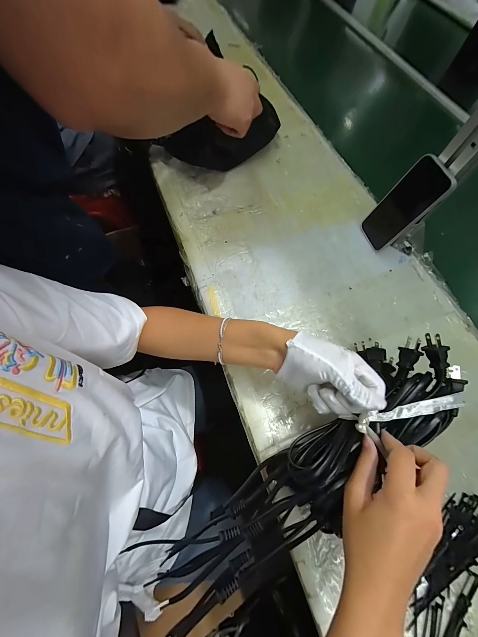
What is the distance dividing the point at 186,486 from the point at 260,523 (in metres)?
0.238

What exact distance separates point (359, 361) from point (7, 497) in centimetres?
31.1

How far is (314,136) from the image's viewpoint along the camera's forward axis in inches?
24.50

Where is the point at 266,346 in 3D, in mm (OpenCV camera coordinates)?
(32, 33, 296)

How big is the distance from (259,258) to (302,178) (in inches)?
9.61

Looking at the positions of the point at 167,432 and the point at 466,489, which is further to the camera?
the point at 167,432

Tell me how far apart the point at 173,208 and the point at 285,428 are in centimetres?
44.5

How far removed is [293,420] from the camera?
356 mm

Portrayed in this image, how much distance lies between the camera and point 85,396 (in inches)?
9.29

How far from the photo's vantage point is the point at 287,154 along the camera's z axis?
0.589 meters

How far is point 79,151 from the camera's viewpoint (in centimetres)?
76.7

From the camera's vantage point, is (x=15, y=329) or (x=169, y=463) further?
(x=169, y=463)

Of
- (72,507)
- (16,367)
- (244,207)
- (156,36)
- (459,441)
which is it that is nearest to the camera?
(156,36)

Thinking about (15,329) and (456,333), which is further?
(456,333)

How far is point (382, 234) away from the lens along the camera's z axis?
460mm

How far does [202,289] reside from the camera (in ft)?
1.412

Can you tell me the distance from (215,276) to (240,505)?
1.104ft

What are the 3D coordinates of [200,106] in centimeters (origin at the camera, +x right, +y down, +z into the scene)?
(-4.6, -25.9, 30.8)

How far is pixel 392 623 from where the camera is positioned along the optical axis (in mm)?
193

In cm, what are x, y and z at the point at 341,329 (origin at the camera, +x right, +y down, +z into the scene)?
(17.0, 1.8, 41.8)

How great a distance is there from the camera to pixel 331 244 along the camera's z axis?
48.5 cm

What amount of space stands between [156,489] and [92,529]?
0.159 m

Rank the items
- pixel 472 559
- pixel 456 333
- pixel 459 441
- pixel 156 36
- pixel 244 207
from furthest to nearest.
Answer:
pixel 244 207, pixel 456 333, pixel 459 441, pixel 472 559, pixel 156 36
